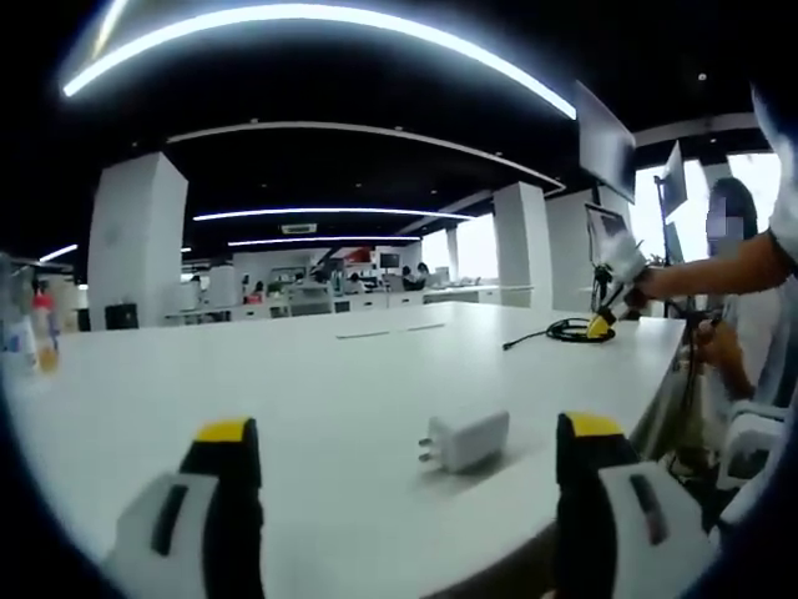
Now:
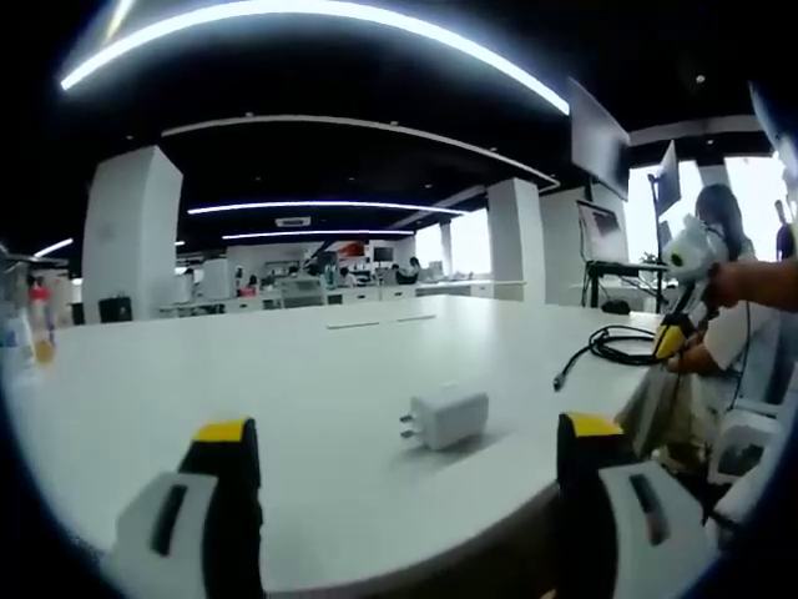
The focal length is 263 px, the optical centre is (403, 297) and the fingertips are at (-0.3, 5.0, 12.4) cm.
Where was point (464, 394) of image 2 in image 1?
[484, 414]
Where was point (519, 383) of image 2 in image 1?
[536, 397]
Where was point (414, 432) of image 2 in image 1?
[433, 455]
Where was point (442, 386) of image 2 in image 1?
[461, 405]
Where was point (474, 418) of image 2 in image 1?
[494, 438]
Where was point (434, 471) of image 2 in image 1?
[452, 495]
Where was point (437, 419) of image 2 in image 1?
[456, 442]
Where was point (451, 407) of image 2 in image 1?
[472, 428]
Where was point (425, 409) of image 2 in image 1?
[445, 432]
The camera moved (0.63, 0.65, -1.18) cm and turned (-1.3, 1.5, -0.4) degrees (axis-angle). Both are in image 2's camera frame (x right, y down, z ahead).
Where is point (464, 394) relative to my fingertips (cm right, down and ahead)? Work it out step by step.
Same point in image 1: (484, 414)
Lens distortion: too large to triangulate
Estimated depth ≈ 16.5 cm
Right of the camera ≈ 4.1 cm
Down from the camera ≈ 6.5 cm
Offset = (right, down, depth) − fingertips = (4.1, 6.5, 16.5) − (-0.3, 5.0, 12.4) = (4.4, 1.5, 4.1) cm
Would closing now pinch that exact spot? no
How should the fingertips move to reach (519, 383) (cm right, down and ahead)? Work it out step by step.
Same point in image 1: (536, 397)
Lens distortion: too large to triangulate
Estimated depth ≈ 25.3 cm
Right of the camera ≈ 12.5 cm
Down from the camera ≈ 9.2 cm
Offset = (right, down, depth) − fingertips = (12.5, 9.2, 25.3) − (-0.3, 5.0, 12.4) = (12.8, 4.2, 12.9) cm
Would closing now pinch that exact spot? no
